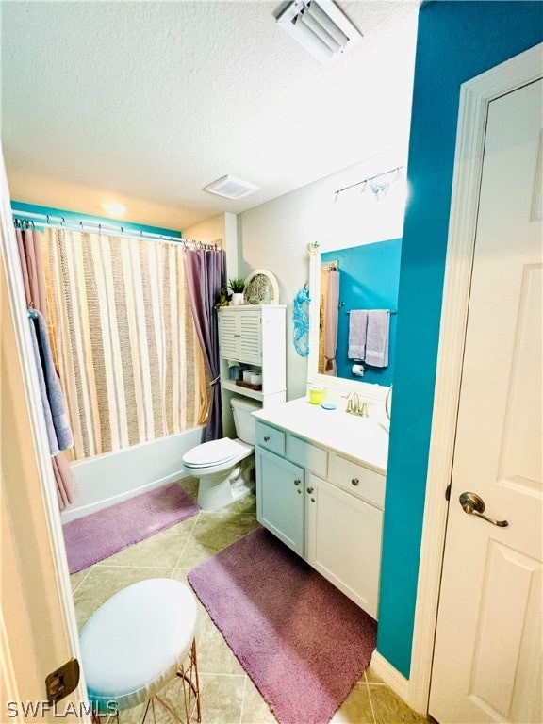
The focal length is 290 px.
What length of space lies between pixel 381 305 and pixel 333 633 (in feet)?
5.38

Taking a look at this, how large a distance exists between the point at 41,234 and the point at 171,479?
6.86 ft

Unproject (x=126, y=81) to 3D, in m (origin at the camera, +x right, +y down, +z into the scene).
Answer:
(-0.56, -1.08, 1.11)

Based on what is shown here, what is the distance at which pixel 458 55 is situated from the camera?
791 millimetres

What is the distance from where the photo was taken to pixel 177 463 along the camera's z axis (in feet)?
8.54

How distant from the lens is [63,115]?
1.29 metres

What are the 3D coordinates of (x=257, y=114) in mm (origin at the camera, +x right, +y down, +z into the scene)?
(-62, -1121, 1303)

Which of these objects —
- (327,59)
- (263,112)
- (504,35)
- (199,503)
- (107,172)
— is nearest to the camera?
(504,35)

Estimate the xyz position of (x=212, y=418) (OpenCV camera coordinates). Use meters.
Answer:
(-0.56, 0.53, 2.71)

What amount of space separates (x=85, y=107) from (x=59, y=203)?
146 cm

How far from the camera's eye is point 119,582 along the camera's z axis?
5.30ft

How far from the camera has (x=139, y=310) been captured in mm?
2301

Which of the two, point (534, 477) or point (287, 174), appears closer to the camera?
point (534, 477)

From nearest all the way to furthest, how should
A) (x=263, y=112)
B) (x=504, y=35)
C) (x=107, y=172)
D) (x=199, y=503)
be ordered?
1. (x=504, y=35)
2. (x=263, y=112)
3. (x=107, y=172)
4. (x=199, y=503)

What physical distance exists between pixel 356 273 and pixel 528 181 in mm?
1061

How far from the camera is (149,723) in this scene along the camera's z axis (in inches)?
41.1

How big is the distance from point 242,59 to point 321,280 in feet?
3.79

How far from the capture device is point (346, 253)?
1.80m

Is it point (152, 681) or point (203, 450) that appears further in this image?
point (203, 450)

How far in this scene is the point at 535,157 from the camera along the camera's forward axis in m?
0.70

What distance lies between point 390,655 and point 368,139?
7.67 ft

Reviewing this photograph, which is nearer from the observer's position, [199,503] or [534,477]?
[534,477]

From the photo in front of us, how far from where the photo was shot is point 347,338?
1.83 meters
